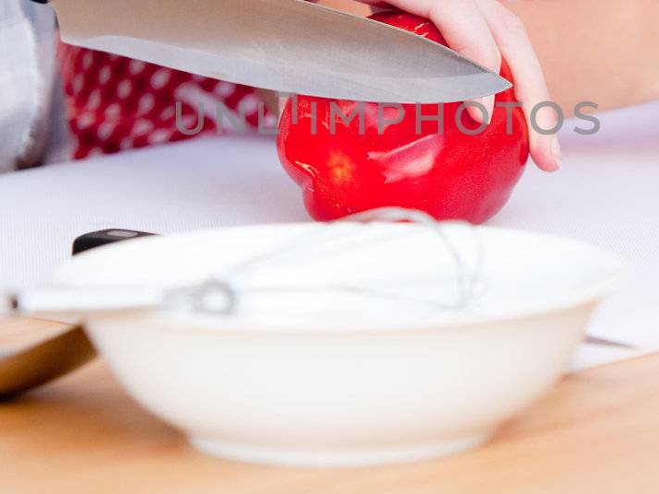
Camera-to-spoon at <0, 363> range in inches? A rough figure will do. Return JSON.
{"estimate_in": 29}
Please give distance of the point at <448, 261> from the white ceramic bowl at <347, 343>. Answer in inches. A rough figure will do. Return JSON.
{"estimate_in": 3}
how far away is the spoon at <0, 363> from the point at <606, 441>
Answer in inches. A rough figure will do. Return JSON.
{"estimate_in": 7}
what depth is the white ceramic bowl at <347, 343> at
Answer in inches. A rough figure will do. Return JSON.
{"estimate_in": 27}
How far is it from the point at <131, 322> over to the point at <410, 338> in inches? A rough figure will do. Return JSON.
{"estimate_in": 3}
